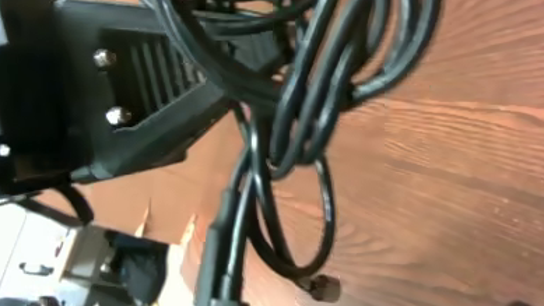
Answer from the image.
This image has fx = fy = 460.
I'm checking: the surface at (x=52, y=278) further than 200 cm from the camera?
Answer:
Yes
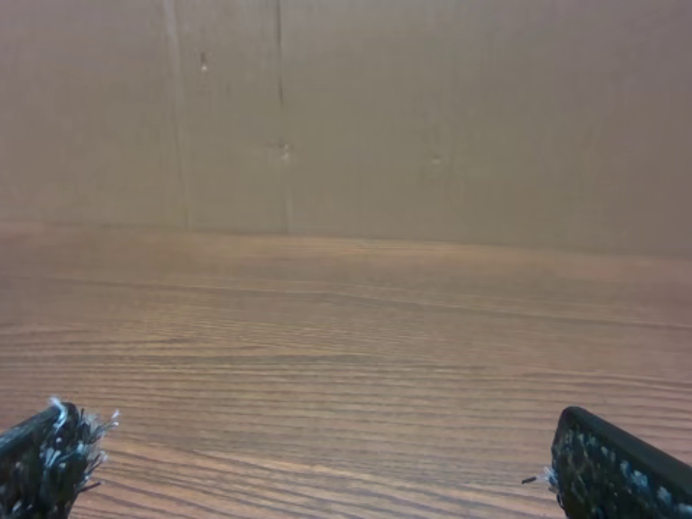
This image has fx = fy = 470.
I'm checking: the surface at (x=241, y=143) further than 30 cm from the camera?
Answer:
Yes
